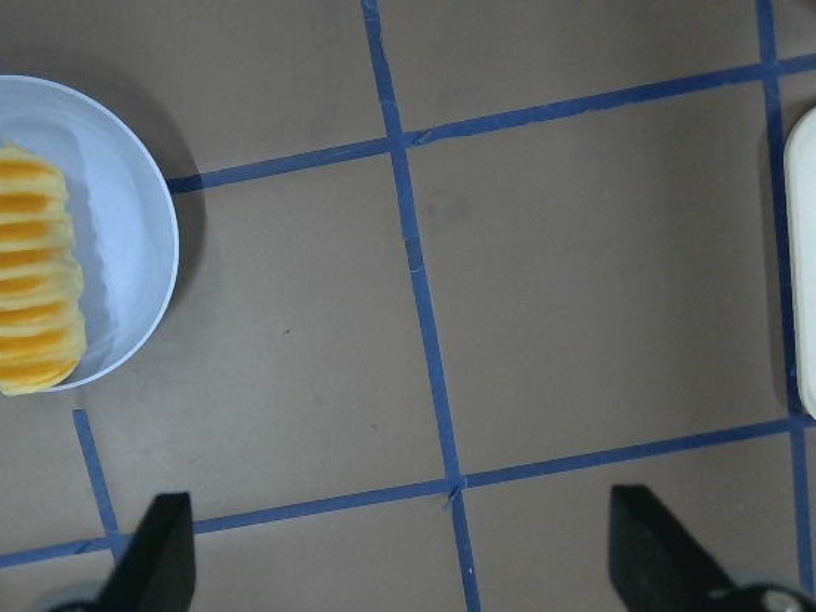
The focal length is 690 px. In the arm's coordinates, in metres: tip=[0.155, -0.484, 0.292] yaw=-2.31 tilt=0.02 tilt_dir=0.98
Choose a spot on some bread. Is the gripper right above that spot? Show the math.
Bread: at (25, 278)
Spot straight below the gripper: (372, 293)
Error right in the picture ≈ -0.208 m
Error up in the picture ≈ 0.020 m
Picture right, in the arm's axes = (cos(yaw), sin(yaw)) = (cos(-2.31), sin(-2.31)) = (-0.674, -0.739)
Picture up, in the arm's axes = (-sin(yaw), cos(yaw)) = (0.739, -0.674)
Move = error right × picture right + error up × picture up = -0.208 × (-0.674, -0.739) + 0.020 × (0.739, -0.674) = (0.155, 0.140) m
Goal = tip + move = (0.155, -0.484) + (0.155, 0.140) = (0.310, -0.344) m
Distance to move = √(0.155² + 0.140²) = 0.209 m
Lined up (within 0.02 m)? 0.209 ≥ 0.02, so no
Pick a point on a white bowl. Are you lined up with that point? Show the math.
White bowl: at (121, 204)
Spot straight below the gripper: (372, 293)
Error right in the picture ≈ -0.162 m
Error up in the picture ≈ 0.062 m
Picture right, in the arm's axes = (cos(yaw), sin(yaw)) = (cos(-2.31), sin(-2.31)) = (-0.674, -0.739)
Picture up, in the arm's axes = (-sin(yaw), cos(yaw)) = (0.739, -0.674)
Move = error right × picture right + error up × picture up = -0.162 × (-0.674, -0.739) + 0.062 × (0.739, -0.674) = (0.155, 0.078) m
Goal = tip + move = (0.155, -0.484) + (0.155, 0.078) = (0.310, -0.406) m
Distance to move = √(0.155² + 0.078²) = 0.174 m
Lined up (within 0.02 m)? 0.174 ≥ 0.02, so no
